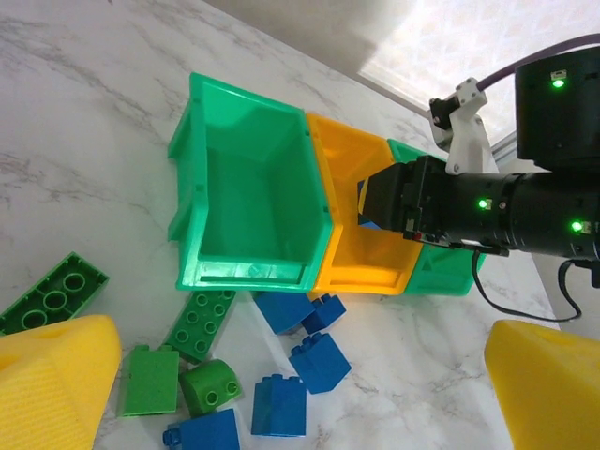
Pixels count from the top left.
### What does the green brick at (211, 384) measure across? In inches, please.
1.5 in

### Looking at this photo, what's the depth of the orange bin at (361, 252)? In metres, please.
0.436 m

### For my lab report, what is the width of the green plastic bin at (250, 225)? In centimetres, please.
13.1 cm

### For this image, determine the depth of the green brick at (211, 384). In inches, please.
10.2 in

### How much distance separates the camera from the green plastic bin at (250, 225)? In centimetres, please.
36.9 cm

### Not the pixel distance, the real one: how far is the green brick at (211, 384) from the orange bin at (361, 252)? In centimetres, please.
23.7 cm

